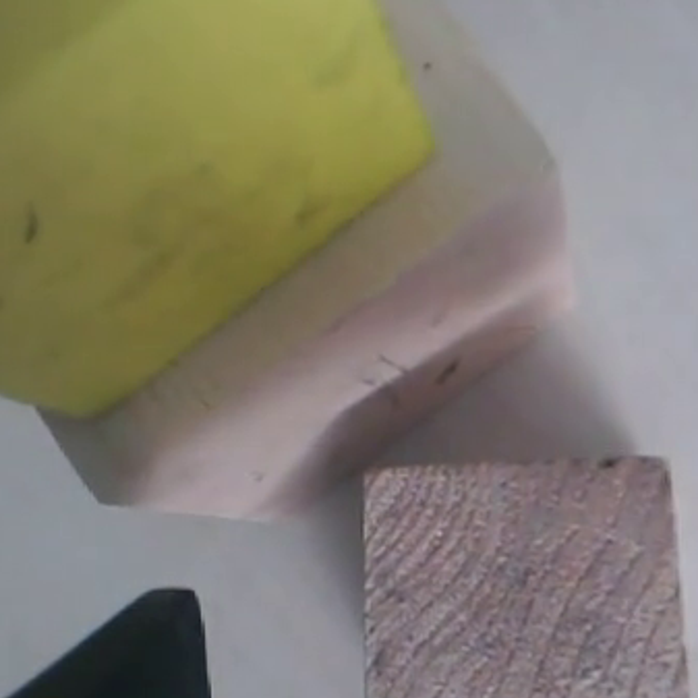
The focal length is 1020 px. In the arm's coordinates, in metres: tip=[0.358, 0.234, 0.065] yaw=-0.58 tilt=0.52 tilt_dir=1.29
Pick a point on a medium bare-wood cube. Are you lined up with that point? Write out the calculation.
Medium bare-wood cube: pixel (527, 657)
Where the gripper would land: (532, 627)
Error right in the picture ≈ -0.001 m
Error up in the picture ≈ -0.004 m
Picture right, in the arm's axes = (cos(yaw), sin(yaw)) = (cos(-0.58), sin(-0.58)) = (0.836, -0.548)
Picture up, in the arm's axes = (-sin(yaw), cos(yaw)) = (0.548, 0.836)
Move = error right × picture right + error up × picture up = -0.001 × (0.836, -0.548) + (-0.004) × (0.548, 0.836) = (-0.003, -0.003) m
New position = tip + move = (0.358, 0.234) + (-0.003, -0.003) = (0.355, 0.231) m
Distance to move = √((-0.003)² + (-0.003)²) = 0.004 m
Lined up (within 0.02 m)? 0.004 < 0.02, so yes
